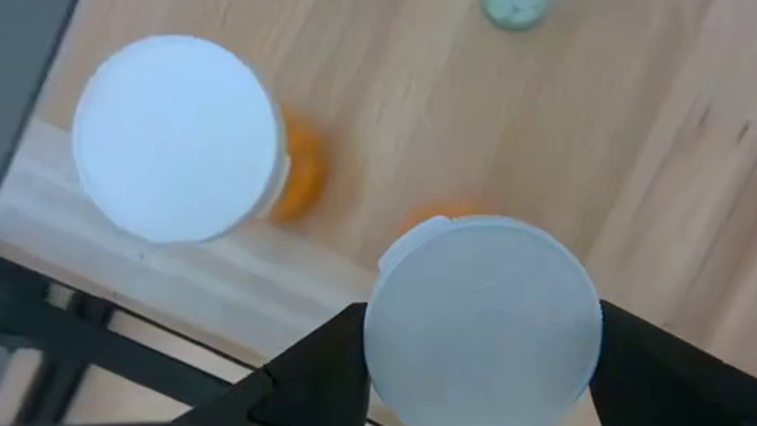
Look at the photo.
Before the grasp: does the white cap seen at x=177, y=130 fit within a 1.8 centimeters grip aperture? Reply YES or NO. NO
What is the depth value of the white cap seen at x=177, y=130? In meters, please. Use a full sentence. Relative to the camera, the white cap seen at x=177, y=130 sits at a depth of 0.107 meters.
